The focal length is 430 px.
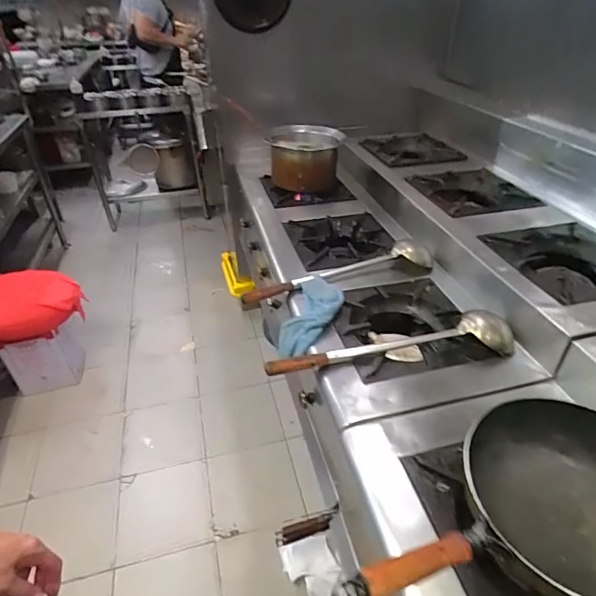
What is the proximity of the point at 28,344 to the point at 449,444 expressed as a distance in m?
1.72

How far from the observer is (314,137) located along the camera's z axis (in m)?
1.62

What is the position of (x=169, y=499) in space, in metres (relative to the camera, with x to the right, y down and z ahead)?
(-0.436, 0.685, 1.460)

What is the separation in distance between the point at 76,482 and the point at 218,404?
22.51 inches

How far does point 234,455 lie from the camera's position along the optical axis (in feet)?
5.18

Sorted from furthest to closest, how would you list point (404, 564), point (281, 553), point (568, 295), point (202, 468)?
point (202, 468)
point (281, 553)
point (568, 295)
point (404, 564)

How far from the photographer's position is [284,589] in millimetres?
1218

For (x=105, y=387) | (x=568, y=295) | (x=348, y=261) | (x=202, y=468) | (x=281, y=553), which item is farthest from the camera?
(x=105, y=387)

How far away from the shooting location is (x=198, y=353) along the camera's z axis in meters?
2.11

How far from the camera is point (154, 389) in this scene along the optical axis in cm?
188.8

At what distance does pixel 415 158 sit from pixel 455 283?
0.59 m

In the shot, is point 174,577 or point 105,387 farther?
point 105,387

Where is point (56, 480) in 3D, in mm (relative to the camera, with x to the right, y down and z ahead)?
(-859, 646, 1529)

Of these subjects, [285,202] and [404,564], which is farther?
[285,202]

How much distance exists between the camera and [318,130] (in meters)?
1.61

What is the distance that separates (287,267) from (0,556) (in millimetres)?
1327

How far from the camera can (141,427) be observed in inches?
67.51

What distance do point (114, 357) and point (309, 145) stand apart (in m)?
1.29

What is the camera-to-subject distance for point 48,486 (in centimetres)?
151.5

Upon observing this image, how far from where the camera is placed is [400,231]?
136.2 cm

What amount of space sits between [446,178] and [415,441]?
94.9cm

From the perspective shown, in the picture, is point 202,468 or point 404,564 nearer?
point 404,564

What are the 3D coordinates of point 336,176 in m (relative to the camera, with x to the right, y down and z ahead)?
(0.138, -0.435, 1.542)
